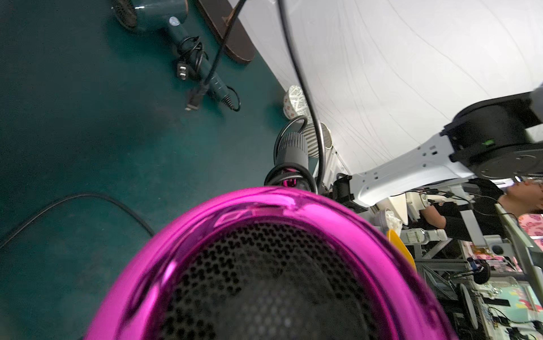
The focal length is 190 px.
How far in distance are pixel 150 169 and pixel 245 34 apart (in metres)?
0.465

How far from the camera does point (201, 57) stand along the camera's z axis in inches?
14.70

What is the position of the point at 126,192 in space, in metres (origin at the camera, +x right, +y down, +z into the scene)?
(-0.201, 0.037, 0.270)

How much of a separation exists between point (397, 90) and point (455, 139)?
1.052ft

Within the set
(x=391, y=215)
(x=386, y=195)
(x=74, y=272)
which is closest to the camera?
(x=74, y=272)

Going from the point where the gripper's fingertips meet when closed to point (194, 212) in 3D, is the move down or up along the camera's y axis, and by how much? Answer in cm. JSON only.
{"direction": "up", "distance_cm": 3.5}

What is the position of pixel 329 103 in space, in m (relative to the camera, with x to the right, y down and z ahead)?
(0.219, -0.200, 0.678)

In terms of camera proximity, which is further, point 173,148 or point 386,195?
point 386,195

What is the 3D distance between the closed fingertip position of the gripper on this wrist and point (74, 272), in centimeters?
26.0

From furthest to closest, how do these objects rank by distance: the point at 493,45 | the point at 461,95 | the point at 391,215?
the point at 391,215
the point at 461,95
the point at 493,45

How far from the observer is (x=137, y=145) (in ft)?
0.974

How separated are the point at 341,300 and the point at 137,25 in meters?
0.440

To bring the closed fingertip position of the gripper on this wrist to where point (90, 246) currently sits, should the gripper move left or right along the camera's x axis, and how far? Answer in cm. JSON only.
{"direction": "left", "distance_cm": 21.5}

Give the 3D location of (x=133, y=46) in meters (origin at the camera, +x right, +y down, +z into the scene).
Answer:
(-0.240, -0.195, 0.340)

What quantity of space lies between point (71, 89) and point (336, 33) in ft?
1.998

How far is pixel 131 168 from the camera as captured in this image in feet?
0.927

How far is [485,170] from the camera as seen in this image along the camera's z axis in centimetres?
29.1

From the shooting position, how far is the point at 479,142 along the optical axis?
0.286 meters

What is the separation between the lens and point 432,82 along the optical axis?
52.8 centimetres

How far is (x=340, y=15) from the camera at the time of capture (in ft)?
1.727

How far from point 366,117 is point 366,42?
21.8 cm

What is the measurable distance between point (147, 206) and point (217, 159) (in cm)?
14.5

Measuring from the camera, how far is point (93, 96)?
277mm

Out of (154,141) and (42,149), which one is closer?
(42,149)

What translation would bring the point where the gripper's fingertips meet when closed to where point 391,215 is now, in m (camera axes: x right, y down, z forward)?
(0.508, 0.147, 0.690)

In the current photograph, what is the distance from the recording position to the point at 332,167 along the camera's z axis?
0.714 metres
